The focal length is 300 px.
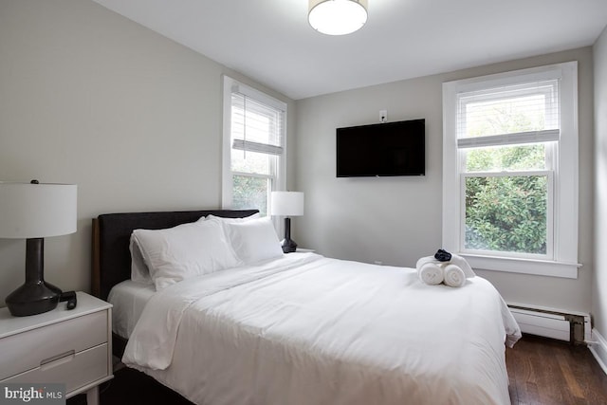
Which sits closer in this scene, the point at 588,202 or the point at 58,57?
the point at 58,57

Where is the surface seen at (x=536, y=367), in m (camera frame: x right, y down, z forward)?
(1.78, 1.26, 2.28)

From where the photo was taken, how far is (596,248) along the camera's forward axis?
8.41 ft

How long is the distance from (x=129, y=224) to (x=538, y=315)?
11.7 feet

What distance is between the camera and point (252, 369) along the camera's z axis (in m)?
1.29

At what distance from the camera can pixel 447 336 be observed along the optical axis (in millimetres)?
1258

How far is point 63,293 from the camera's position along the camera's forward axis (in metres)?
1.73

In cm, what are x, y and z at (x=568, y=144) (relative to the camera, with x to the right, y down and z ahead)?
(239, -52, 268)

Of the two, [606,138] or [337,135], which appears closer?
[606,138]

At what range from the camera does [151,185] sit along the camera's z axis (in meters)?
2.43

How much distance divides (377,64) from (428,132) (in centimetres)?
92

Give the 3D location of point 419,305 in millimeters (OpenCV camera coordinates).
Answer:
(635, 565, 1629)

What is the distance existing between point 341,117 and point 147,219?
2.61m

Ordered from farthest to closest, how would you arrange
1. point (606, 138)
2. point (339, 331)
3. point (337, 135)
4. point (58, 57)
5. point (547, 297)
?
point (337, 135) → point (547, 297) → point (606, 138) → point (58, 57) → point (339, 331)

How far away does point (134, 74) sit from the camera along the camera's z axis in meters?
2.31

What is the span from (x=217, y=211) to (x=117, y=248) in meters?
0.95

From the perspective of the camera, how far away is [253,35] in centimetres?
251

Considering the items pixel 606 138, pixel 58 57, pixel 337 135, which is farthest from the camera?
pixel 337 135

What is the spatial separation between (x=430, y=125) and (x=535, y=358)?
234 cm

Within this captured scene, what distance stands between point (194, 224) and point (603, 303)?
332cm

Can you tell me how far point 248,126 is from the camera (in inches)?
133

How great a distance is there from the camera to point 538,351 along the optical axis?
2.52m

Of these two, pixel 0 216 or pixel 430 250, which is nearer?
pixel 0 216
